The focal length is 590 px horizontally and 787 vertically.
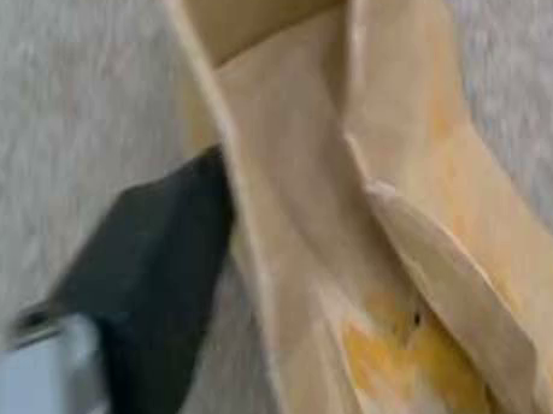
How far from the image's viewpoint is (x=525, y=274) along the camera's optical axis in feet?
0.581

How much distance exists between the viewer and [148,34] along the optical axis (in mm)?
194

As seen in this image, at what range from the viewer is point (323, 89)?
183mm

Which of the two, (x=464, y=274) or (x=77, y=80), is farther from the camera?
(x=77, y=80)

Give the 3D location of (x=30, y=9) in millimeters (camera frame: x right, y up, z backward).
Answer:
(-72, 45, -192)

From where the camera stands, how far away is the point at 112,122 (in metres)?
0.186

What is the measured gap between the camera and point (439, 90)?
188 mm

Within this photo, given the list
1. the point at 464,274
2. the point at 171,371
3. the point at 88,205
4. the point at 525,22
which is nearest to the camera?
the point at 171,371

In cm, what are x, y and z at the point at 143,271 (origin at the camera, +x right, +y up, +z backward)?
(-1.8, -0.7, -8.9)

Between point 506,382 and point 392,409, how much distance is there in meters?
0.032

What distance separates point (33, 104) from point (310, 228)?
3.30 inches

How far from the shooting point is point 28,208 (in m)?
0.178

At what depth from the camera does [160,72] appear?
0.192 meters

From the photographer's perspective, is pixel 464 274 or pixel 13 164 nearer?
pixel 464 274

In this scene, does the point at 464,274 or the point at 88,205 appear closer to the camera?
the point at 464,274

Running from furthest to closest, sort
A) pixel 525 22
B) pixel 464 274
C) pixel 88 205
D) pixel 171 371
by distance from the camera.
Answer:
pixel 525 22 > pixel 88 205 > pixel 464 274 > pixel 171 371

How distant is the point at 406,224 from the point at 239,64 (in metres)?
0.063

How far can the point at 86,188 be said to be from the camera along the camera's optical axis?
18.1 cm

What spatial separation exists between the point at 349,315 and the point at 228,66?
67mm

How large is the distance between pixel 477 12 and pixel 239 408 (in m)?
0.136

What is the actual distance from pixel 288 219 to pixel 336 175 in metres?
0.018

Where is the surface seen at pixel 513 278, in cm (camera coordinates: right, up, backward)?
(7.3, -1.7, -17.4)

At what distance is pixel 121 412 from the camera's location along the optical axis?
0.279 feet
